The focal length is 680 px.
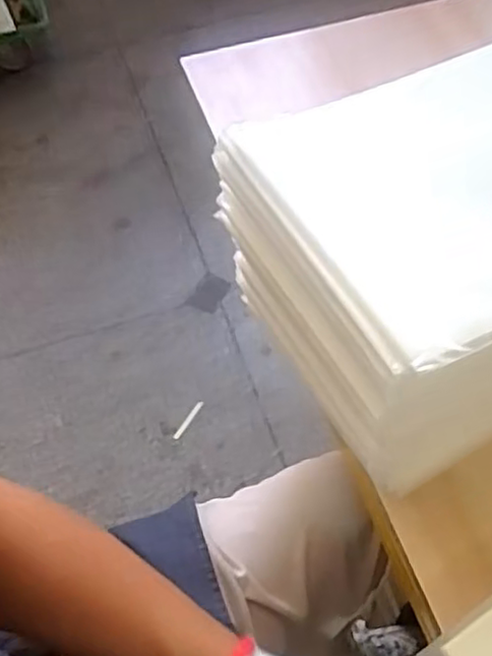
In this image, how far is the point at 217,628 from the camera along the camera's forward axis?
1.346ft

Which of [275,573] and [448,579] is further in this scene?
[275,573]

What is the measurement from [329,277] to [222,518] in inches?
12.06

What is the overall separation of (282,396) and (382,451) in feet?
3.498

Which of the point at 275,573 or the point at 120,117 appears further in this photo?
the point at 120,117

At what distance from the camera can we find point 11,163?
197.2 centimetres

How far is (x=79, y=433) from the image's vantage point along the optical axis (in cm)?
151.6

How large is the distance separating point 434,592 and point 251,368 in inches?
43.88

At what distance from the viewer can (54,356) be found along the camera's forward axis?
1.635 meters

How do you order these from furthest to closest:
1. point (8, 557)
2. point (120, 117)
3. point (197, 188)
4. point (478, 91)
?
point (120, 117)
point (197, 188)
point (478, 91)
point (8, 557)

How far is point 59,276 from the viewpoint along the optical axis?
1765mm

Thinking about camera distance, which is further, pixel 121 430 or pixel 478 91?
pixel 121 430

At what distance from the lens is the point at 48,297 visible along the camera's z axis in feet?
5.692

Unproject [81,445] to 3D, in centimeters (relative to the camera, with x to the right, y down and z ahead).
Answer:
(-35.3, 26.3, 149.7)

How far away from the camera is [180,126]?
1.945 metres

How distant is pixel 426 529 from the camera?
48.2cm

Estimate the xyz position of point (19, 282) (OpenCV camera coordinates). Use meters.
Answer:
(-0.536, -0.094, 1.755)

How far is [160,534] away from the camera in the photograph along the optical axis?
0.560 meters

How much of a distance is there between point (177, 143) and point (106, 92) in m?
0.279

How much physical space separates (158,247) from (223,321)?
265mm

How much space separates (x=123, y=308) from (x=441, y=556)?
4.317 ft

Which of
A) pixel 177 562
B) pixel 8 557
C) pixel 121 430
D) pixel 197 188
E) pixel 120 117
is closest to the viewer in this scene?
pixel 8 557

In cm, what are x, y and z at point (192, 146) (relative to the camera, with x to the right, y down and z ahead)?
(-12.5, -44.3, 186.7)
